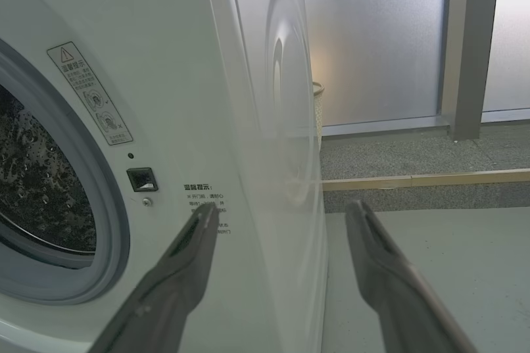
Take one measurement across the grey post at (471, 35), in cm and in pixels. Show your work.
Actual size: about 14.2 cm
Edges: (445, 34), (492, 36)
Size in pixels = sqrt((492 - 445)^2 + (36 - 34)^2) = 47 px
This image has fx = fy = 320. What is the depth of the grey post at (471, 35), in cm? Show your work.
Depth = focal length * actual size / size in pixels = 320 * 14.2 / 47 = 96.7 cm
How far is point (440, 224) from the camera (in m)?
0.905
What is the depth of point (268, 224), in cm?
28.9
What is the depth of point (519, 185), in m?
0.883
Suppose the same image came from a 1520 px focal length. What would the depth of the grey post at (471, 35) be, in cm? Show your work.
Depth = focal length * actual size / size in pixels = 1520 * 14.2 / 47 = 459.2 cm
